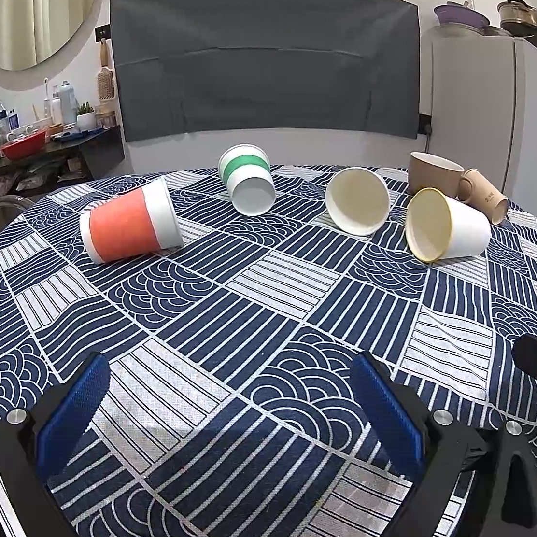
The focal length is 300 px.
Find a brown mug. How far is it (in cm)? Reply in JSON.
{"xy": [428, 170], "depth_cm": 35.8}
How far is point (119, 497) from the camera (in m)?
0.11
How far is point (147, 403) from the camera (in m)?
0.16
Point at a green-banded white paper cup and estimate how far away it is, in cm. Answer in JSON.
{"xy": [243, 166], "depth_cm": 34.4}
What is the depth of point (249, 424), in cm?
14.3
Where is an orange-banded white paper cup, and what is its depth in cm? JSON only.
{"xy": [138, 222], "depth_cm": 25.3}
